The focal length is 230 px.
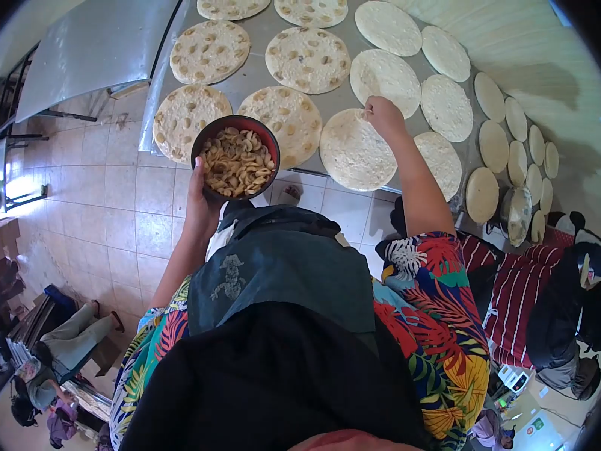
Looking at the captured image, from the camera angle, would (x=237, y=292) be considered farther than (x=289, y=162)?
No

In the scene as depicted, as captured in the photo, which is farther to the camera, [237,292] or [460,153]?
[460,153]

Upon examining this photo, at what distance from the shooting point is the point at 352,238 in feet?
4.57

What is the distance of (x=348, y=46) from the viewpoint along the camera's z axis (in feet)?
1.48

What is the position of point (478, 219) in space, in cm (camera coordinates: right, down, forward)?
(66.1, -3.2, 66.7)

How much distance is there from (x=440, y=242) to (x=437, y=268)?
5.1 cm

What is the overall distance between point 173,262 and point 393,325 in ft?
1.06

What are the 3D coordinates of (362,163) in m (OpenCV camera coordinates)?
(0.149, -0.147, 0.523)

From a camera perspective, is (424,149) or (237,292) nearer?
(237,292)

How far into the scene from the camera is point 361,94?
48.1 centimetres

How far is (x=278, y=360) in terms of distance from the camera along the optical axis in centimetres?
15.9

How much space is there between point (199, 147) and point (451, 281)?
411mm

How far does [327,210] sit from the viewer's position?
4.360ft

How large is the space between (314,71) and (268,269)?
0.47 metres

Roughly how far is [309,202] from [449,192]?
849 millimetres

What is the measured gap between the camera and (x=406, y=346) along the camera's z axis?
0.16 metres

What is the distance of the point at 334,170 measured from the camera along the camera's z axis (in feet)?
1.71

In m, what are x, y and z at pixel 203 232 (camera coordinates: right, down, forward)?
(-0.153, 0.010, 0.343)

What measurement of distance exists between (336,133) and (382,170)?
0.469 ft

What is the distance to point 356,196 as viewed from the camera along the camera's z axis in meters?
1.33

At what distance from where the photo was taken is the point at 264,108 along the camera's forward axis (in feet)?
1.53
